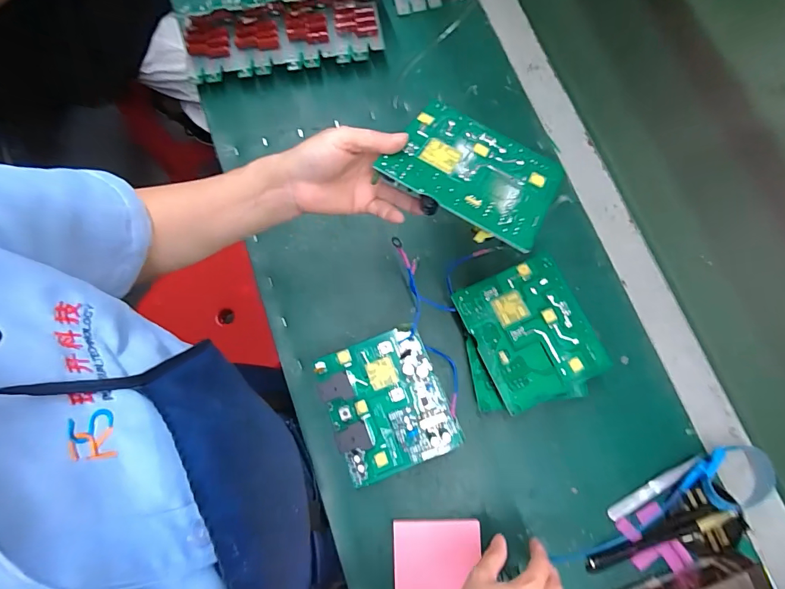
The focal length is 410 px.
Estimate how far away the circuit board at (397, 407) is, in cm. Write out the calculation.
Opposite edges: (360, 342), (411, 466)
Physical size ~ 13.9 cm
Size in pixels = sqrt((411 - 360)**2 + (466 - 342)**2) = 134 px
Distance = focal length * physical size / size in pixels = 410 * 13.9 / 134 = 42.5 cm
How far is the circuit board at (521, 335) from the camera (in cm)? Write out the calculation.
Opposite edges: (511, 266), (575, 396)
Physical size ~ 14.7 cm
Size in pixels = sqrt((575 - 511)**2 + (396 - 266)**2) = 145 px
Distance = focal length * physical size / size in pixels = 410 * 14.7 / 145 = 41.6 cm
